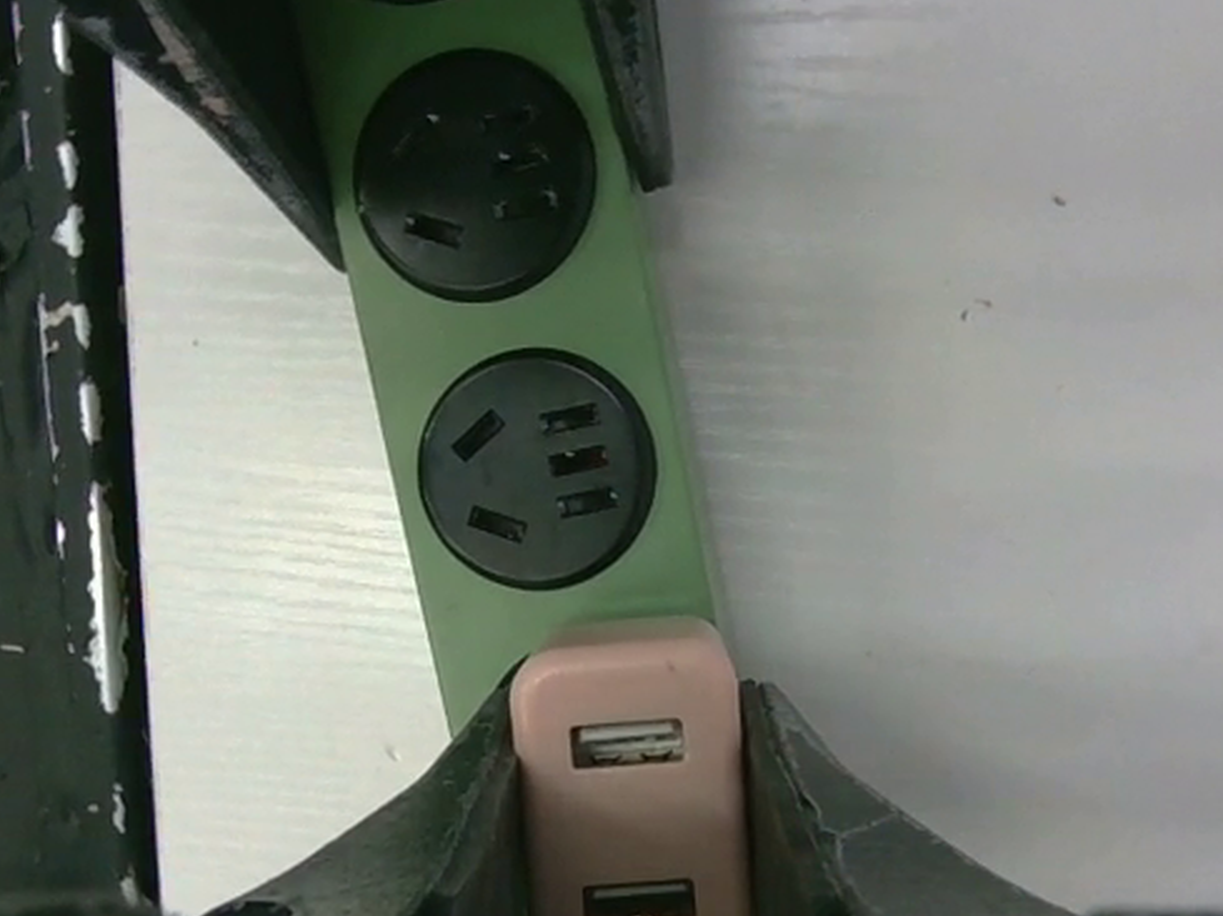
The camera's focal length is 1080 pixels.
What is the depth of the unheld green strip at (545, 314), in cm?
16.8
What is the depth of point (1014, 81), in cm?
18.3
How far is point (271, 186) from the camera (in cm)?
15.9
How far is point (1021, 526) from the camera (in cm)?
19.8
